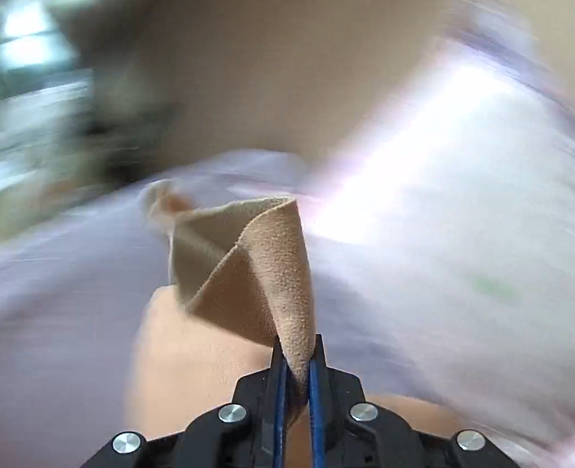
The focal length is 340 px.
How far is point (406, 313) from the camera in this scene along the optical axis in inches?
13.87

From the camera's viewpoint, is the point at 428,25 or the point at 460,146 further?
the point at 428,25

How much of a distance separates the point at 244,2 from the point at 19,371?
54.6 cm

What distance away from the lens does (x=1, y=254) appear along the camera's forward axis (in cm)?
17.5

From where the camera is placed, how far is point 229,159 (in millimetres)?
409

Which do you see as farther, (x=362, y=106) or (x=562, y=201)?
(x=362, y=106)

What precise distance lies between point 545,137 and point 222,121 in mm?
505

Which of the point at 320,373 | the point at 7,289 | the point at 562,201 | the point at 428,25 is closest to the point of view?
the point at 320,373

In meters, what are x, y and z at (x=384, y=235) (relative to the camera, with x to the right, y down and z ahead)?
(0.100, 0.001, 0.347)

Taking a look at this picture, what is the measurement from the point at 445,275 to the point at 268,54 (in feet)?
1.392

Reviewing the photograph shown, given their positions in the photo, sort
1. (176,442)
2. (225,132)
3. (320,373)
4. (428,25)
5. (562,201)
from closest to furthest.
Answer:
1. (176,442)
2. (320,373)
3. (562,201)
4. (428,25)
5. (225,132)

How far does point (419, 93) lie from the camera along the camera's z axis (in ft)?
1.154

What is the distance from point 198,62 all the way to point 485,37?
0.452 meters

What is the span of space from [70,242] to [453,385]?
42.3 centimetres

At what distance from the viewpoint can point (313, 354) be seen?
0.342 feet

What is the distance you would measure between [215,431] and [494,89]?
15.49 inches

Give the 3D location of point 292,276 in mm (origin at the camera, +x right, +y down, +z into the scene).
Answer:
(2, 14, 113)

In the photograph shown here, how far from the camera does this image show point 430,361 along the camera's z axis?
355mm

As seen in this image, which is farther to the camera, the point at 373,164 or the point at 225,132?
the point at 225,132

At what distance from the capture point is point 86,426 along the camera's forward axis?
5.71 inches

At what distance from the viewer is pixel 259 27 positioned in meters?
0.478

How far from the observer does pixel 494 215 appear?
301 millimetres

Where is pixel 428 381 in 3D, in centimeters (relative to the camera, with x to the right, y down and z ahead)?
(17.1, 17.6, 36.3)
